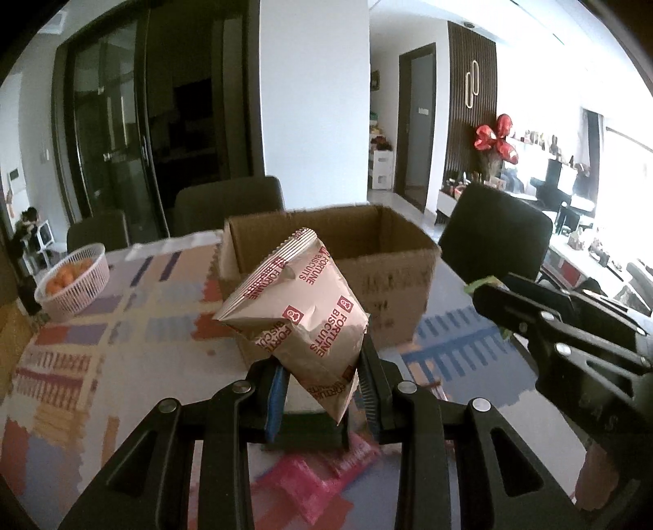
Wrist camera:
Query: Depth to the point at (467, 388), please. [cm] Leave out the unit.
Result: 26.3
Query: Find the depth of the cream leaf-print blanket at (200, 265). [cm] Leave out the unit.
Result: no cream leaf-print blanket in view
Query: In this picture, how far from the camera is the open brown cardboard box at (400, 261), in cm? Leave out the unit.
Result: 24.0
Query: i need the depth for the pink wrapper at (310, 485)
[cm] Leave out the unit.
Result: 16.4
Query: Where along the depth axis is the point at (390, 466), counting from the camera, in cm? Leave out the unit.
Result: 19.7
